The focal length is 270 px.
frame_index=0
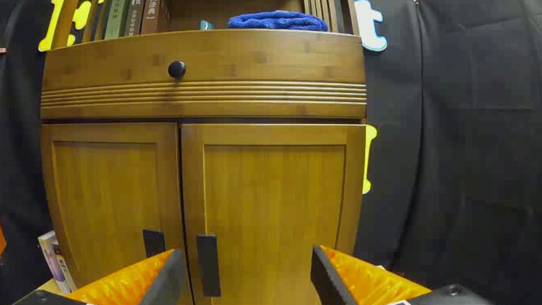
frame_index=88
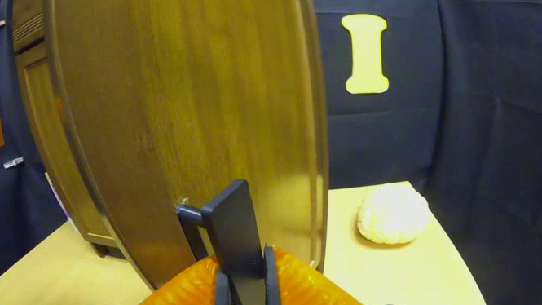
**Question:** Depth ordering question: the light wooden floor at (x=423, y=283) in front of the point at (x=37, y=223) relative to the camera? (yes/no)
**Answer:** yes

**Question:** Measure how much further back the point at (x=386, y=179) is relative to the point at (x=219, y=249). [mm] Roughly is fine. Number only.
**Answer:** 958

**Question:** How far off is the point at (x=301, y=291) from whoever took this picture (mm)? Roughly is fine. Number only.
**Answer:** 97

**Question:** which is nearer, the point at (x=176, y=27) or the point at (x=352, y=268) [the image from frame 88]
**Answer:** point at (x=176, y=27)

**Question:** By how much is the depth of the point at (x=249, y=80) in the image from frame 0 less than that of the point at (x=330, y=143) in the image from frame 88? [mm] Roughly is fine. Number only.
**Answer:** 619

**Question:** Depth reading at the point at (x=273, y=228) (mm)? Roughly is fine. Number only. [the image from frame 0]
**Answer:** 384

